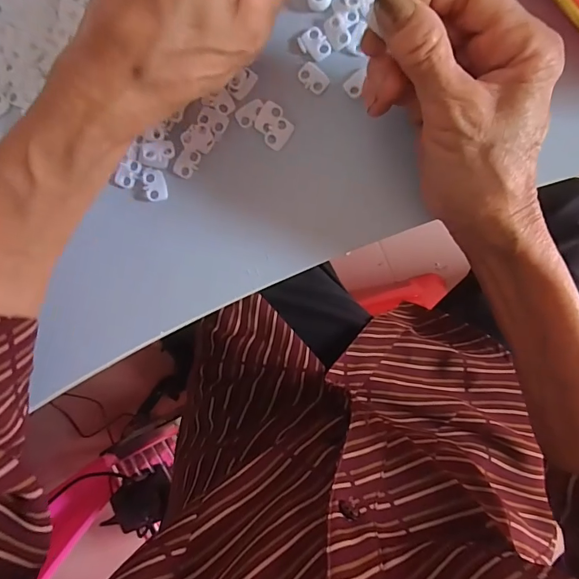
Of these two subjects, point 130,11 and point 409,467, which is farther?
point 409,467

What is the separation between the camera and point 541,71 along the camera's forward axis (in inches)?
6.80

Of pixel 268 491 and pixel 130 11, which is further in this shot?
pixel 268 491

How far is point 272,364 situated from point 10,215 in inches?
9.99

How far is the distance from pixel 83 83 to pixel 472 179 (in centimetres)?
16.7

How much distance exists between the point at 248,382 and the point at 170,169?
21.7cm

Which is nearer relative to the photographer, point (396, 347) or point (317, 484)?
point (317, 484)

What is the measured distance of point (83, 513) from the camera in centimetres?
83.1

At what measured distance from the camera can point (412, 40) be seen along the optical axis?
168 mm

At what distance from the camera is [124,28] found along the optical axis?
0.17 metres

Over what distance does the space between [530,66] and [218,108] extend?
16.3cm

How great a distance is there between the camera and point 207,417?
40.4cm

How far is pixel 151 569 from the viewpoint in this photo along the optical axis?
0.22 metres

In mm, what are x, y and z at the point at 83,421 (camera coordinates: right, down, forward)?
(-494, 320, 1068)

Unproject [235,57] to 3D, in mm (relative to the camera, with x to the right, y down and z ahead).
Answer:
(-23, -102, 189)

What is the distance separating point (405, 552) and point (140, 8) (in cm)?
28.7

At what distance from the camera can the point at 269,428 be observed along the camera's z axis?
0.36 metres

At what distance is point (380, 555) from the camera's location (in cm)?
22.6

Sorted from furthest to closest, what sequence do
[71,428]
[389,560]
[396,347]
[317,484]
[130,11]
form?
1. [71,428]
2. [396,347]
3. [317,484]
4. [389,560]
5. [130,11]

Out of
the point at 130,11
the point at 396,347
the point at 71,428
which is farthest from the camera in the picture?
the point at 71,428

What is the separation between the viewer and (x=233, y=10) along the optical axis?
18.0 centimetres

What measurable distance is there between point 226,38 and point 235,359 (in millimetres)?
289

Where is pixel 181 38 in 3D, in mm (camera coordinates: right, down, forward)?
(-42, -99, 170)
